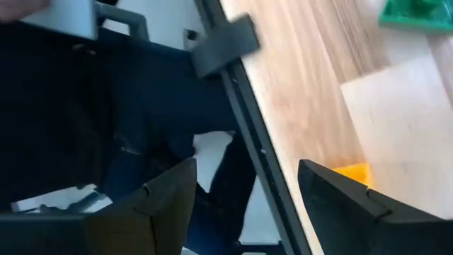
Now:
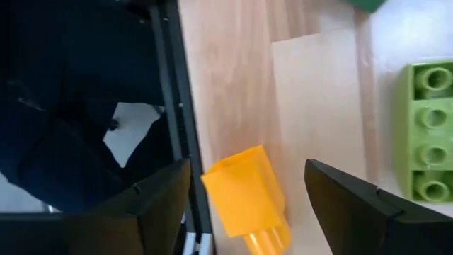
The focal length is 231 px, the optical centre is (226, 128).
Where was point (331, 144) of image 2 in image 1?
[433, 174]
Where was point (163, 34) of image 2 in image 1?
[237, 95]
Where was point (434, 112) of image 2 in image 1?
out of view
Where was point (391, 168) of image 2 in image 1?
out of view
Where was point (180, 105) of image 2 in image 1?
[262, 151]
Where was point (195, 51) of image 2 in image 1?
[268, 105]
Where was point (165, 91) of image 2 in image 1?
[247, 143]
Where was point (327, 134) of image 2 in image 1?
[424, 163]
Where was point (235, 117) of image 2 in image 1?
[318, 158]
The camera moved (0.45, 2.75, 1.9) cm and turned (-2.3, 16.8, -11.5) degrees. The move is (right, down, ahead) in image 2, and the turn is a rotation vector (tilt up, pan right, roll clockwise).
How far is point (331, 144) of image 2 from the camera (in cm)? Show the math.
In image 1: (433, 174)
Lens distortion: small
With the camera's turn undone = (433, 174) rotated by (2.3, -16.8, 11.5) degrees = (324, 184)
Parallax in y = 184 - 144 = 40 px
Pixels from centre = 184 - 128 = 56 px
Depth = (focal length * move down - pixels from centre * move ahead) / parallax = (231 * 2.75 - 56 * 1.9) / 40 = (635.25 - 106.4) / 40 = 528.85 / 40 = 13.2 cm
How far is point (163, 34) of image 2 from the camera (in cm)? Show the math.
In image 1: (237, 95)
Lens distortion: small
With the camera's turn undone = (237, 95) rotated by (2.3, -16.8, 11.5) degrees = (176, 81)
Parallax in y = 81 - 34 = 47 px
Pixels from centre = 81 - 128 = -47 px
Depth = (focal length * move down - pixels from centre * move ahead) / parallax = (231 * 2.75 - (-47) * 1.9) / 47 = (635.25 - (-89.3)) / 47 = 724.55 / 47 = 15.4 cm
